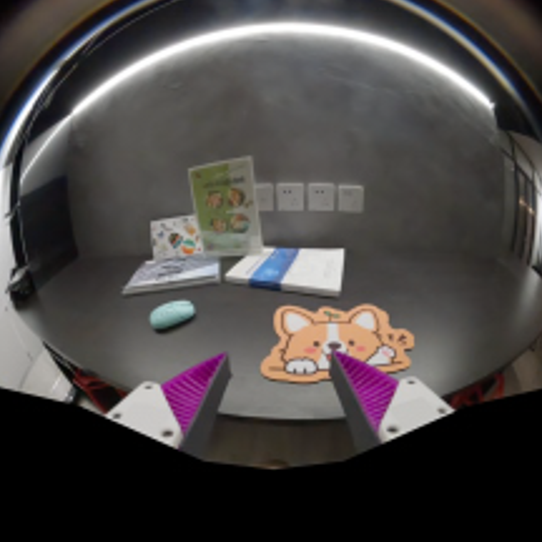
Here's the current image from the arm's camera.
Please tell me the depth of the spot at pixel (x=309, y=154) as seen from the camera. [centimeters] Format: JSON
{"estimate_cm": 63.5}
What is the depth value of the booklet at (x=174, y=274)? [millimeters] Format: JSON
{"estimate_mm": 612}
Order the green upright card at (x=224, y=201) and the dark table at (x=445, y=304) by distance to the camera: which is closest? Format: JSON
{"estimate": "dark table"}
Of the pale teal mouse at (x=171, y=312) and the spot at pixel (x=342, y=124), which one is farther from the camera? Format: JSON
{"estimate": "spot at pixel (x=342, y=124)"}
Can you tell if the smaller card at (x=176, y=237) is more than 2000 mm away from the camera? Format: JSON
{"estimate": false}
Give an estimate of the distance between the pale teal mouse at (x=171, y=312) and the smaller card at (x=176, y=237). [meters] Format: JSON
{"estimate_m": 0.419}
